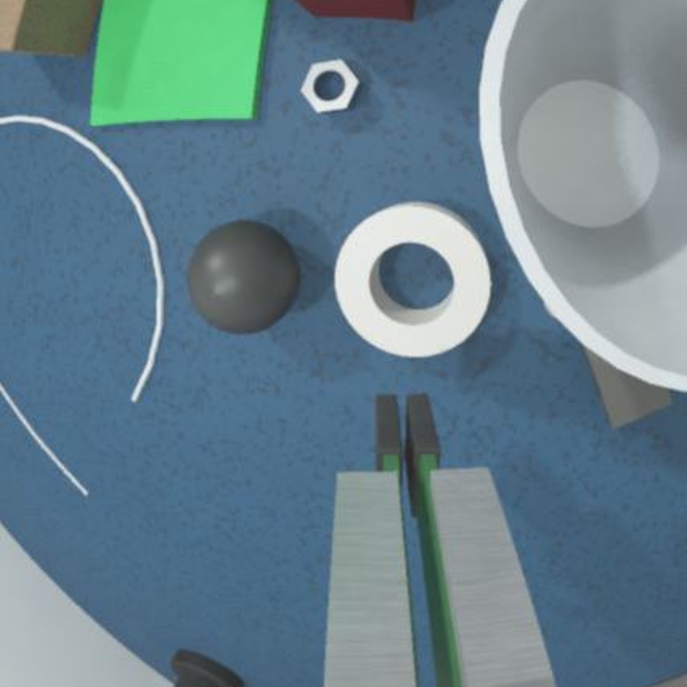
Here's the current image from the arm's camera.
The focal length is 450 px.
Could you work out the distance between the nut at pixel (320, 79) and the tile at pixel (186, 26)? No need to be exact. about 7 centimetres
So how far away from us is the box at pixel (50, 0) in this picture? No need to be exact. about 13 centimetres
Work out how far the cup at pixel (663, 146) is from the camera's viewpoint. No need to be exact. about 12 centimetres
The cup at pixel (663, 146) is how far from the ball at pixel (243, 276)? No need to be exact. about 16 centimetres
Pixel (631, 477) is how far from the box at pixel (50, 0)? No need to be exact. about 36 centimetres
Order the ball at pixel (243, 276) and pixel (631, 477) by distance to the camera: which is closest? the ball at pixel (243, 276)
